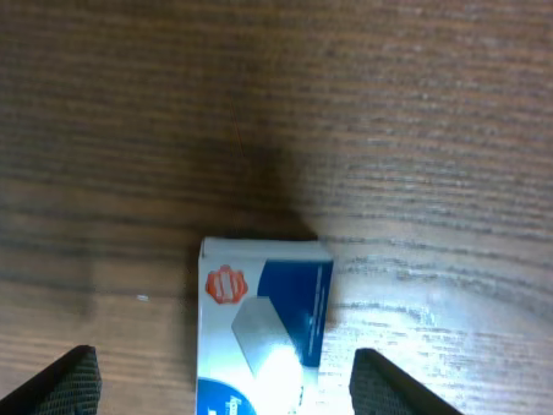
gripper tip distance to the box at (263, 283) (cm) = 2.4
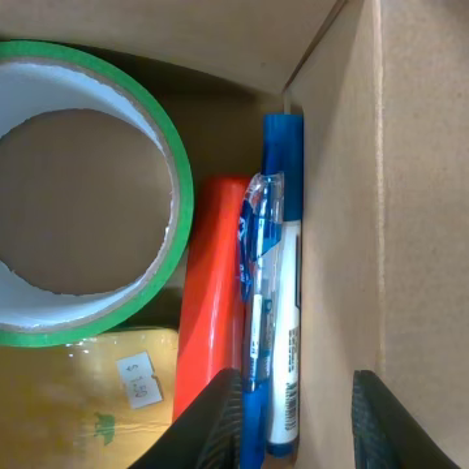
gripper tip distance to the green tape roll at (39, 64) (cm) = 11.7
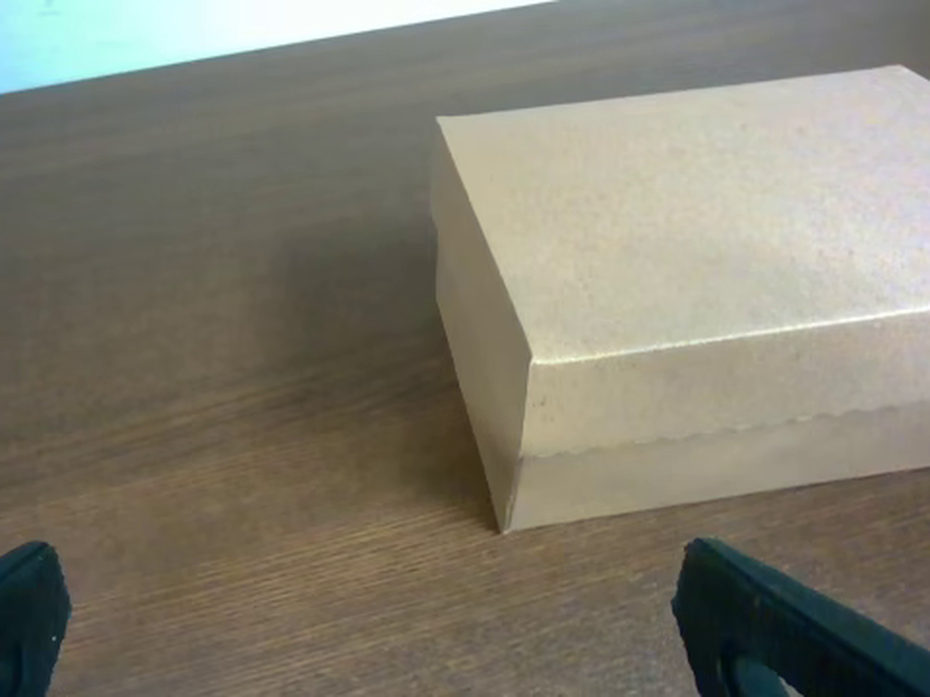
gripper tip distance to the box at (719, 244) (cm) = 15.2
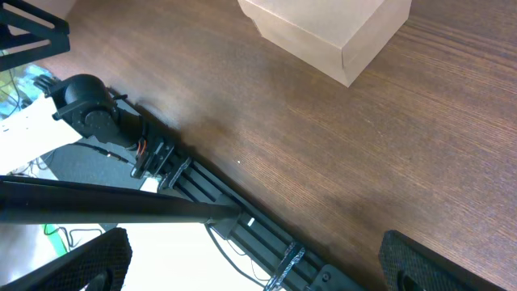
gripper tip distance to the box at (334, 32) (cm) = 28.5
